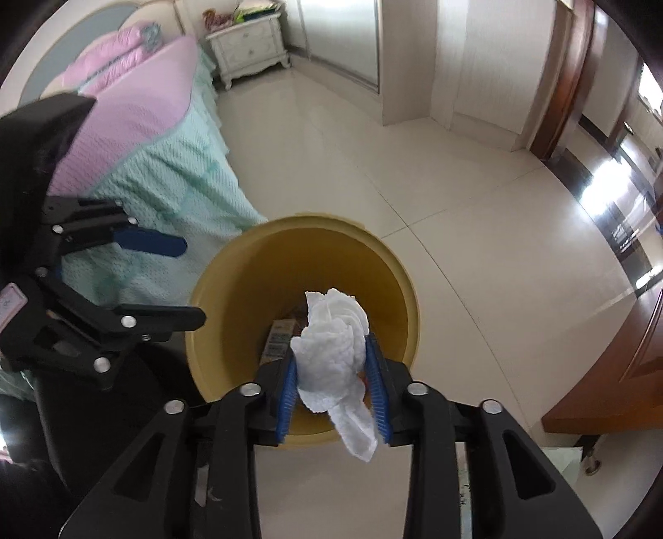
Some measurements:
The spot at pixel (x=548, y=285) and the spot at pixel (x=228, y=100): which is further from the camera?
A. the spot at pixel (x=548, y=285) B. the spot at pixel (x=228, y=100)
B. the spot at pixel (x=228, y=100)
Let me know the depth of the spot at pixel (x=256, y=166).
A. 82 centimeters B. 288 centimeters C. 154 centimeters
A. 82 centimeters
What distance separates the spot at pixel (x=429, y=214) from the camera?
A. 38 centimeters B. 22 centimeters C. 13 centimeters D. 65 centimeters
D. 65 centimeters
